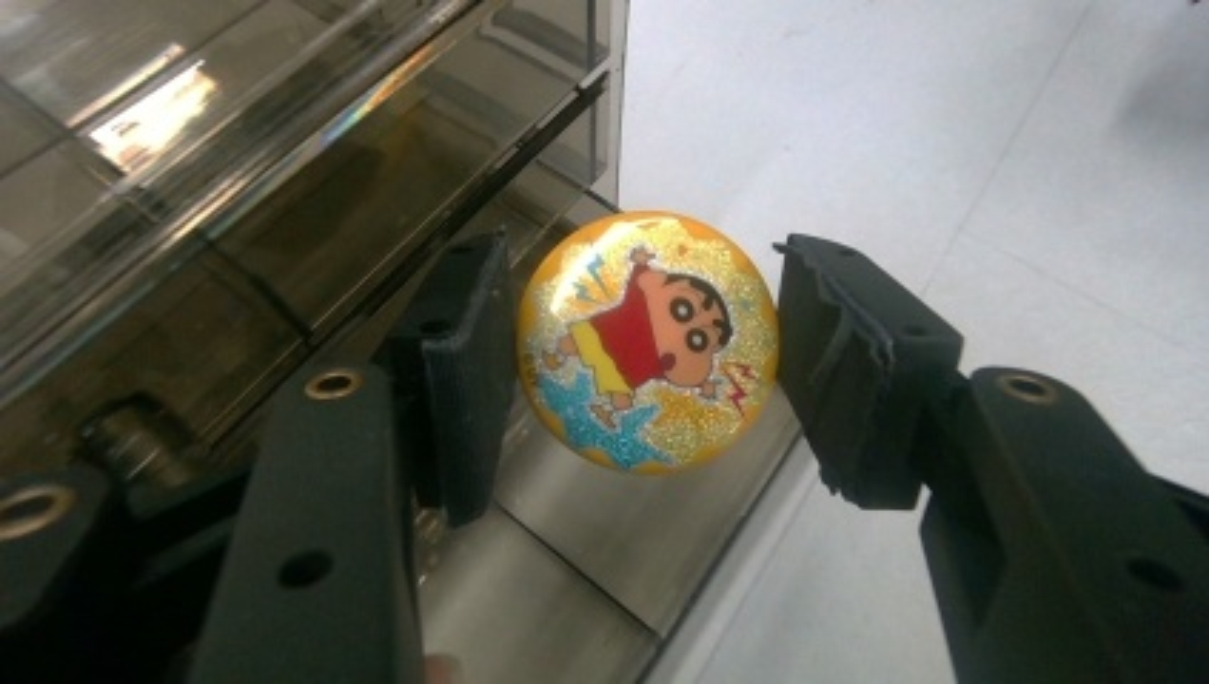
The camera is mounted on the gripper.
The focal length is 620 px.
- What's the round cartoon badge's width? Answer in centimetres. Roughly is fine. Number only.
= 4
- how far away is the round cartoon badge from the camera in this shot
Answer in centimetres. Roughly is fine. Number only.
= 10
